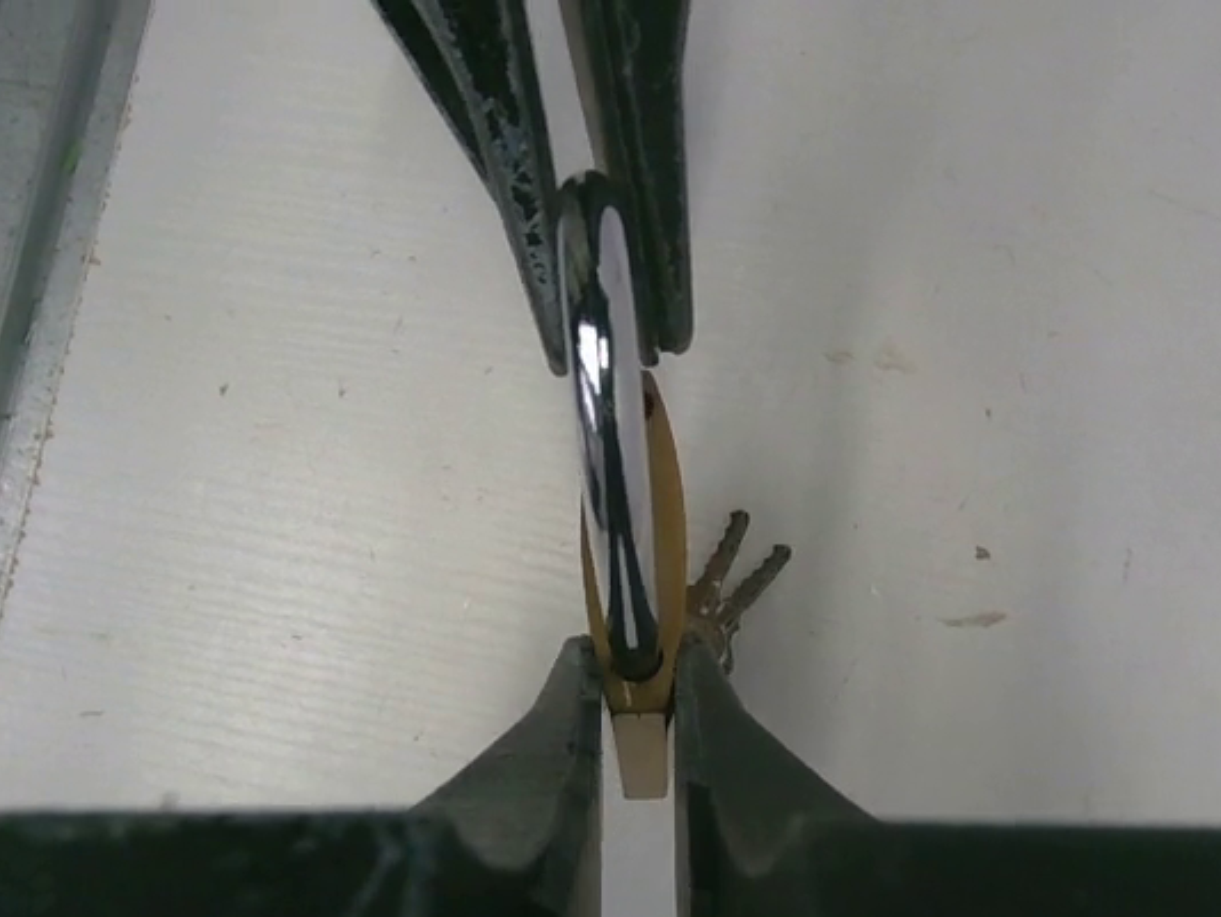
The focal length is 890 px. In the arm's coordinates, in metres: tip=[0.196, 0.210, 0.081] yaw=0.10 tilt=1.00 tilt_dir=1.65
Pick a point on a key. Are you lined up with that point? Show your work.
Key: pixel (712, 611)
Where the gripper would land if lowered straight down: (644, 660)
Offset right in the image ~ 0.017 m
Offset up in the image ~ 0.011 m
Image right, in the arm's axes = (cos(yaw), sin(yaw)) = (cos(0.10), sin(0.10)) = (0.995, 0.100)
Image up, in the arm's axes = (-sin(yaw), cos(yaw)) = (-0.100, 0.995)
Move = offset right * image right + offset up * image up = 0.017 * (0.995, 0.100) + 0.011 * (-0.100, 0.995) = (0.016, 0.013) m
Goal = tip + move = (0.196, 0.210) + (0.016, 0.013) = (0.212, 0.223) m
Distance to move = sqrt(0.016**2 + 0.013**2) = 0.021 m
Lined up (within 0.02 m)? 0.021 >= 0.02, so no
